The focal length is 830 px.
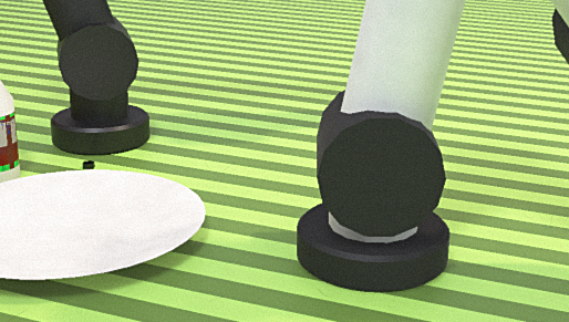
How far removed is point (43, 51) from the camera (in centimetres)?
157.6

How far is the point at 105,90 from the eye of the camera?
3.344 feet

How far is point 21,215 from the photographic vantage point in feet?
2.808

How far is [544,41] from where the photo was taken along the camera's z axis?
175.9 centimetres

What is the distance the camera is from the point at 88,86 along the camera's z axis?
101.2cm

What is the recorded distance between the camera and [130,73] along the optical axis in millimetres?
1020

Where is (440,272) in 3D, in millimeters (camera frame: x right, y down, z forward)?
(139, 100, 737)

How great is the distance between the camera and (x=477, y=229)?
2.751ft

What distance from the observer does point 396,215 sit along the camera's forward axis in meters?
0.699

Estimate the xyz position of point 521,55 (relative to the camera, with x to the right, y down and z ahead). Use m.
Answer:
(0.473, -0.209, 1.619)

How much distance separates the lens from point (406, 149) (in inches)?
26.74

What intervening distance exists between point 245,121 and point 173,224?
38.2 centimetres

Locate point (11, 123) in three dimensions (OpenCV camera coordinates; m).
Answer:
(-0.300, -0.042, 0.937)
